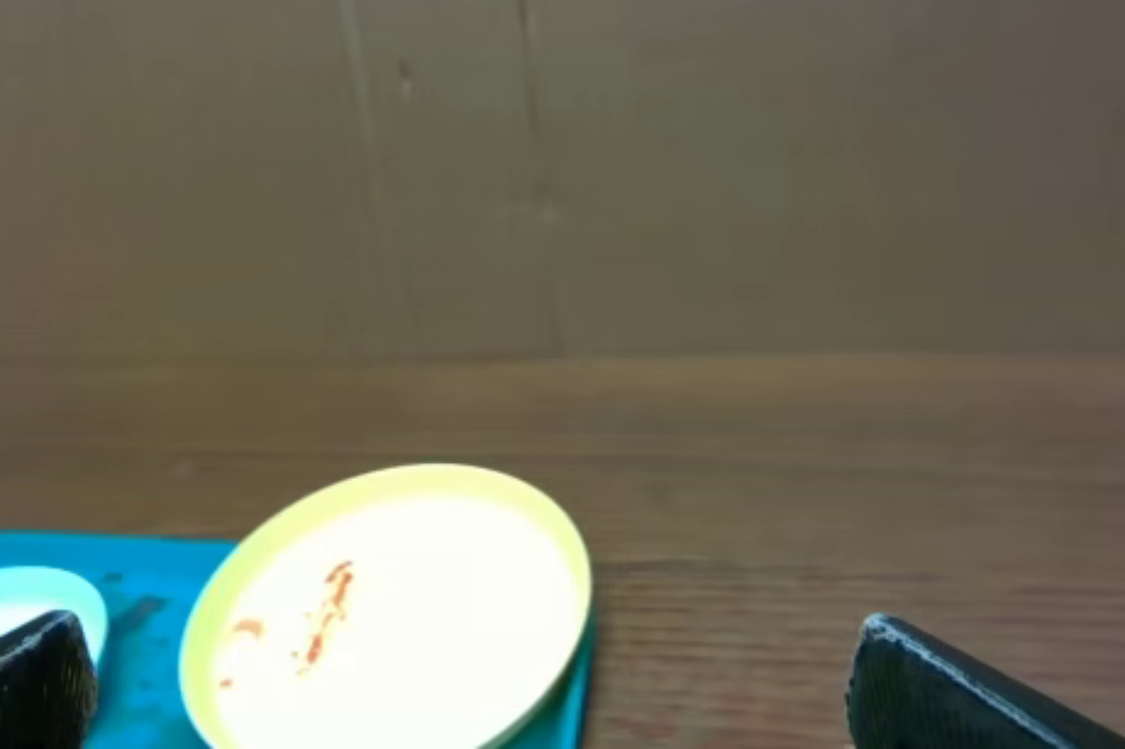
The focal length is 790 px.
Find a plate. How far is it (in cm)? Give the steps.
Location: (384, 628)
Edges: (189, 710), (584, 552)
Apparent span = sqrt((584 - 189)**2 + (710 - 552)**2) = 425 px
Real span ~ 18.2 cm
Distance from the camera = focal length * real span / apparent span = 790 * 18.2 / 425 = 33.8 cm
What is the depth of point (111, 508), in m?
0.539
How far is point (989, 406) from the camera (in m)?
0.490
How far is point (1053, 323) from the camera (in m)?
0.537
